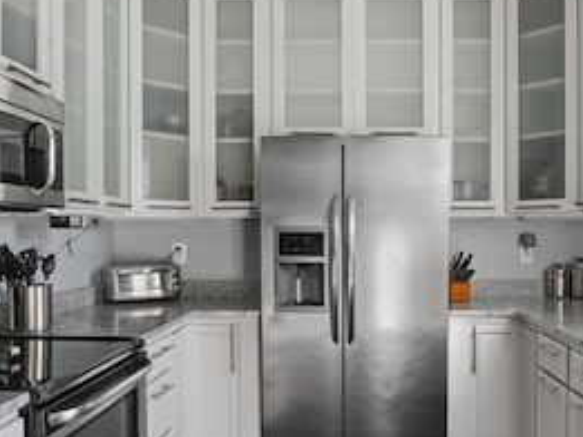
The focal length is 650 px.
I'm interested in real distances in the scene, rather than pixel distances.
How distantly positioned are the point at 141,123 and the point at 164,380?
1.31 m

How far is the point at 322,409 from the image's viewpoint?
10.4ft

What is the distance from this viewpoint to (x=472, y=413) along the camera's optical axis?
3171mm

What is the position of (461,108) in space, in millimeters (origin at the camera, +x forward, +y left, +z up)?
(3480, -925, 592)

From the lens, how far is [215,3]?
3589 mm

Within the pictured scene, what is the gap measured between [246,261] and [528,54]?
1944 mm

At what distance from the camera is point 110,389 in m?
1.98

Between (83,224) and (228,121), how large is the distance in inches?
40.3

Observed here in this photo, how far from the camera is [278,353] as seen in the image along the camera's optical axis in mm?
3188

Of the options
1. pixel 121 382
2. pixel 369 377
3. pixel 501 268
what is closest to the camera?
pixel 121 382

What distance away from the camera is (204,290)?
12.7 feet

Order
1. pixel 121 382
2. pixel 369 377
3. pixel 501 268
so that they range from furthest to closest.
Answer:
pixel 501 268
pixel 369 377
pixel 121 382

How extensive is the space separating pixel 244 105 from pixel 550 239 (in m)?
1.92

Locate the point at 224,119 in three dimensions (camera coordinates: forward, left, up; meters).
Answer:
(3.58, 0.34, 0.53)

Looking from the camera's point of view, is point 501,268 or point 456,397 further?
point 501,268

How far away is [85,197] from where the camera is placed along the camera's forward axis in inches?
110

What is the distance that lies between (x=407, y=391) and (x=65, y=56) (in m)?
2.12

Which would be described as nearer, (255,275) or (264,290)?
(264,290)

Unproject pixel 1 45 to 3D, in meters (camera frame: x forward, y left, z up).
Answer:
(2.12, 0.88, 0.53)

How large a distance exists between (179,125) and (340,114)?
2.80 ft

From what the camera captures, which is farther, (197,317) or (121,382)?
(197,317)

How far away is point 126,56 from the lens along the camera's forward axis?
10.8ft

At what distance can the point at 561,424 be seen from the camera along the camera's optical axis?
251cm
